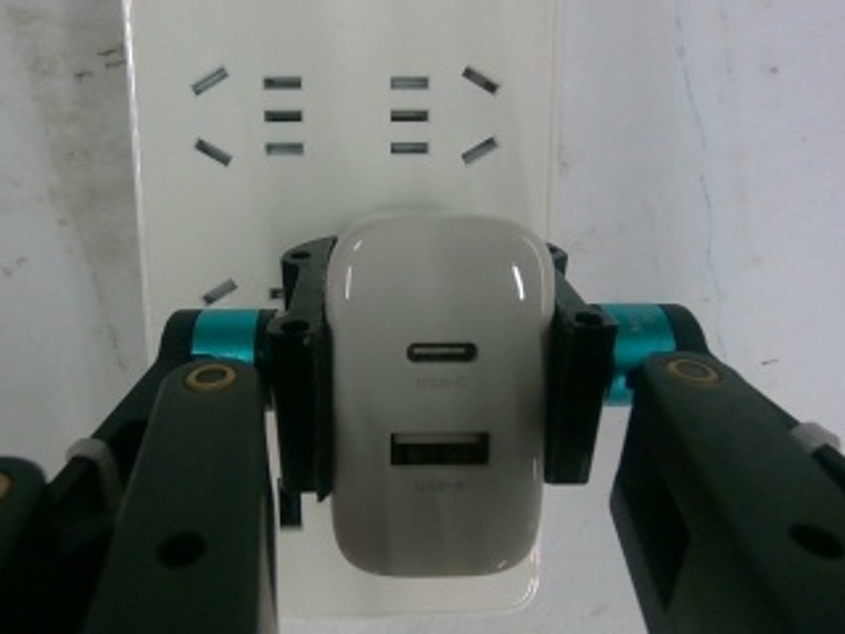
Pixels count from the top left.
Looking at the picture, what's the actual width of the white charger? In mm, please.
33 mm
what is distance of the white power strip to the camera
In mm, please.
111 mm
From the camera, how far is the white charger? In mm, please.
88 mm
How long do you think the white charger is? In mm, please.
59 mm
